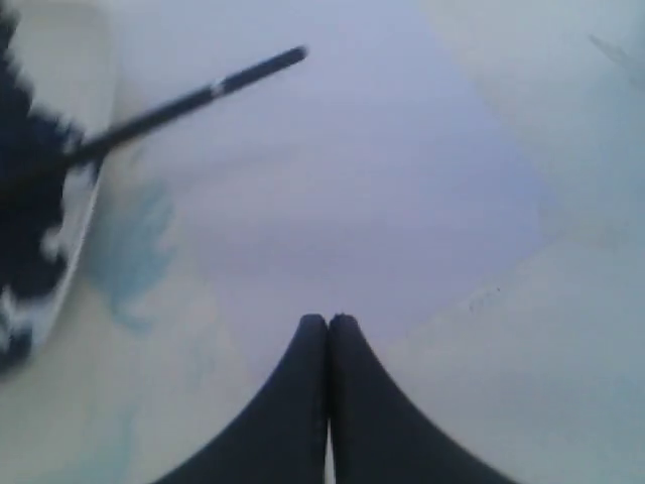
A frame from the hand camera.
Q1. if the hand moves 0.1 m straight ahead, does it still fall short of the black-handled brush
Yes or no?
A1. Yes

Q2. To center the gripper on the black-handled brush, go left or right?
A2. left

